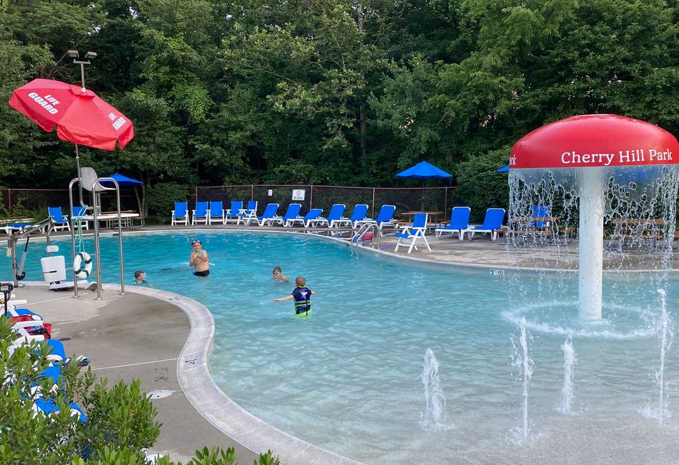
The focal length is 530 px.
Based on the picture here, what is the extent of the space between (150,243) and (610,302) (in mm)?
15349

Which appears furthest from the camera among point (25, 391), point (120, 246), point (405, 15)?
point (405, 15)

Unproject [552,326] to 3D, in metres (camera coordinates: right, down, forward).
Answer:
(3.06, 1.36, 7.61)

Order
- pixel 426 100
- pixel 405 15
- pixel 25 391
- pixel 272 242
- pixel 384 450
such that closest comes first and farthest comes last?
pixel 25 391 → pixel 384 450 → pixel 272 242 → pixel 426 100 → pixel 405 15

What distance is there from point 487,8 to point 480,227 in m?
9.36

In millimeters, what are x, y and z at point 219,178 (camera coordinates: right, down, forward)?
(-7067, -3198, 31160)

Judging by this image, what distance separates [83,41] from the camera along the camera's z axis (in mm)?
28595

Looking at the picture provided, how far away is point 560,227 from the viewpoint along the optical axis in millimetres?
16316

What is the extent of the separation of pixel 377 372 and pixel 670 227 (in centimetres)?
761

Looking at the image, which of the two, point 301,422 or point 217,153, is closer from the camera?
point 301,422

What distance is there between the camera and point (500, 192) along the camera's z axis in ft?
59.8

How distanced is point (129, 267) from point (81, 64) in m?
6.62

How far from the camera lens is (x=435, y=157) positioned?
23.1 m

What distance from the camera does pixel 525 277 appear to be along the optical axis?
11.1 metres

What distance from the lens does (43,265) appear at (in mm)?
9040

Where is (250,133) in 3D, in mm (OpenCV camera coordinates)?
(-4638, -5197, 27624)

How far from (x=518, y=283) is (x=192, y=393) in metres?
7.73

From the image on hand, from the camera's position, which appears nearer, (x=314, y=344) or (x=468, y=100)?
(x=314, y=344)

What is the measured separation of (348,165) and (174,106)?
955 centimetres

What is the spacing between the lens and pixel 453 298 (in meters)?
9.58

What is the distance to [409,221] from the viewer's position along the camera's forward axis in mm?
21259

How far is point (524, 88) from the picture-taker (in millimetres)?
20923

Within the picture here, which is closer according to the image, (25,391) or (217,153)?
(25,391)
